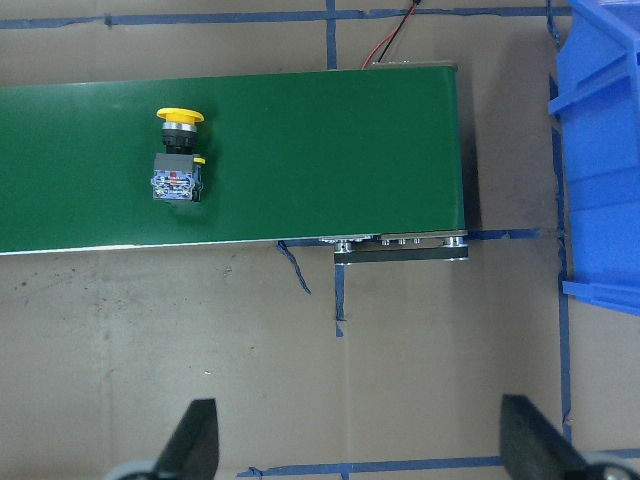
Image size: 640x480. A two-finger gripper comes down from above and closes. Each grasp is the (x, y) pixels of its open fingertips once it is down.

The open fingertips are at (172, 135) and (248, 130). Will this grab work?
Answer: No

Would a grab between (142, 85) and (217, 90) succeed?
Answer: No

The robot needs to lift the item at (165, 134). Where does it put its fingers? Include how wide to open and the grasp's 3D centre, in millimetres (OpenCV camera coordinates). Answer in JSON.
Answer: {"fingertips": [[148, 157], [213, 157]], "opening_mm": 57, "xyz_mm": [-124, -73, 411]}

